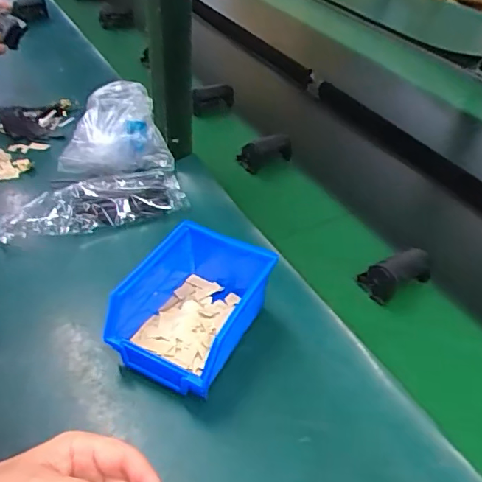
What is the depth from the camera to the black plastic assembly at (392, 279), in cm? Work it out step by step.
Edge pixels: (364, 291), (428, 255)
True size parallel to the image plane ≈ 8.0 cm
Apparent size = √((428 - 364)² + (291 - 255)²) = 73 px
Focal length ≈ 510 px
Distance = focal length · true size / apparent size = 510 · 8.0 / 73 = 55.9 cm
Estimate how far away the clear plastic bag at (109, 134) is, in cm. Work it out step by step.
Edge pixels: (58, 163), (174, 163)
True size parallel to the image plane ≈ 15.5 cm
Apparent size = 174 - 58 = 116 px
Distance = focal length · true size / apparent size = 510 · 15.5 / 116 = 68.1 cm
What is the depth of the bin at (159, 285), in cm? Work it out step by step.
Edge pixels: (220, 233), (148, 378)
True size parallel to the image plane ≈ 15.3 cm
Apparent size = √((220 - 148)² + (378 - 233)²) = 162 px
Distance = focal length · true size / apparent size = 510 · 15.3 / 162 = 48.2 cm
